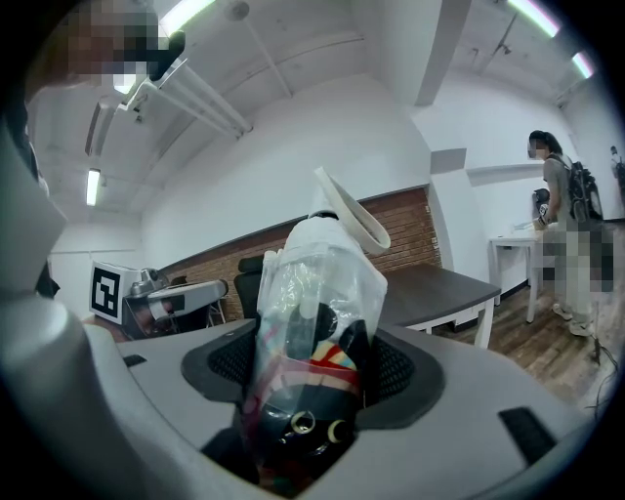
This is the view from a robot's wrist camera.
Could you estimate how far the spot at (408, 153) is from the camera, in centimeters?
108.3 centimeters
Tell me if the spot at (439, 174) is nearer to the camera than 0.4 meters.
No
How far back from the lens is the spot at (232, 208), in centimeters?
165.1 centimeters
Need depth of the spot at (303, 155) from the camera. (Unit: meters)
1.380 meters
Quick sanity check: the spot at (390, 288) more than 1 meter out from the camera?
No
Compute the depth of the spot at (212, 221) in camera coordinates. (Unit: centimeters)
176.1 centimeters
